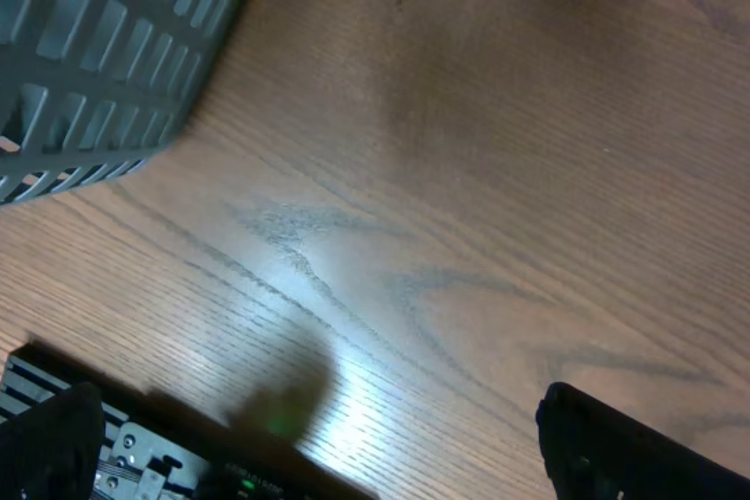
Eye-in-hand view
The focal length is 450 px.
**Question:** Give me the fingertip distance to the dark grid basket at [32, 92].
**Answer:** Around 142 mm.

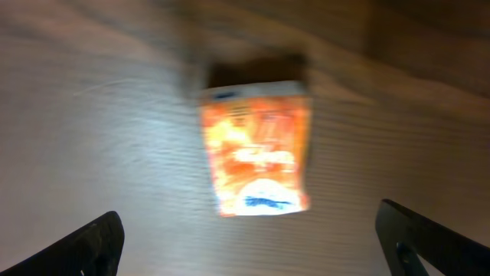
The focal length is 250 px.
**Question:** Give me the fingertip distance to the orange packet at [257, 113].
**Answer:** Around 52 mm.

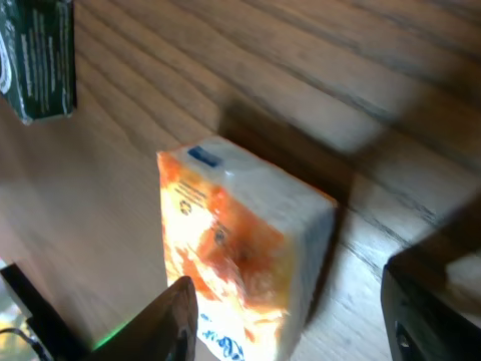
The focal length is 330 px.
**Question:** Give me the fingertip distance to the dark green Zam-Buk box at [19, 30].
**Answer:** Around 148 mm.

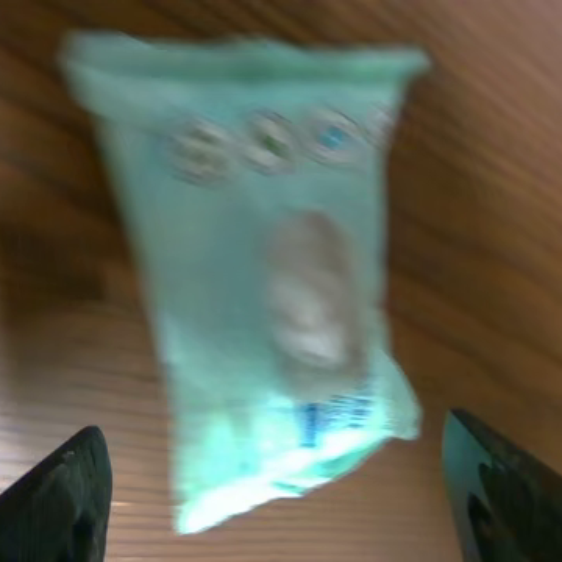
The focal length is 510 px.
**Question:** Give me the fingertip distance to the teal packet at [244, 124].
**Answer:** Around 78 mm.

